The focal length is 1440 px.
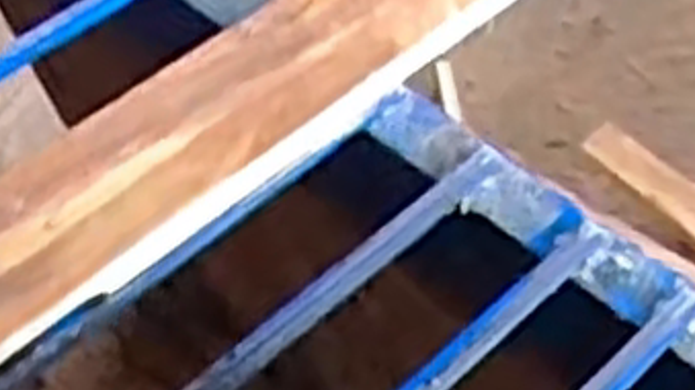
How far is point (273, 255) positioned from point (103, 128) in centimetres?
58.6

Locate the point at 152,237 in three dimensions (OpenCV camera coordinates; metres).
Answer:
(-0.087, 0.019, 0.647)

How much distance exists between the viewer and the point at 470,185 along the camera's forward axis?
68.7cm

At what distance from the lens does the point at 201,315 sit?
5.895 feet

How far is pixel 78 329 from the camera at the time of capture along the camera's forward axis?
0.626 m

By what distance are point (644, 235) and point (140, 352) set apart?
66.2 cm

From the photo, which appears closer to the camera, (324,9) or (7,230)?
(7,230)

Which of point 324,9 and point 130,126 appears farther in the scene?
point 324,9

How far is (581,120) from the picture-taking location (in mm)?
2006

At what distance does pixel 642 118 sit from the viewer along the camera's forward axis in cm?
204.2

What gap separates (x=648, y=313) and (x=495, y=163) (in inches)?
4.18

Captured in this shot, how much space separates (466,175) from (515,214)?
3.0 centimetres

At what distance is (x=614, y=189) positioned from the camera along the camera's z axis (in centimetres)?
185.1

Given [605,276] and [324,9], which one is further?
[324,9]

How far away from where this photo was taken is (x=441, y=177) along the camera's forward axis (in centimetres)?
69.5

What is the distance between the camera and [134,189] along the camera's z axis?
0.655m

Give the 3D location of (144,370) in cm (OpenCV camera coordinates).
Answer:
(-23.8, 20.6, 170.5)

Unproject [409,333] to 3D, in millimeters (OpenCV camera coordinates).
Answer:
(46, 104, 1082)

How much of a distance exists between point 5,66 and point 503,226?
271 millimetres

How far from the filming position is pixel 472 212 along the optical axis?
2.245 feet

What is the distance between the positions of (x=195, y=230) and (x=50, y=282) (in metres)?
0.073
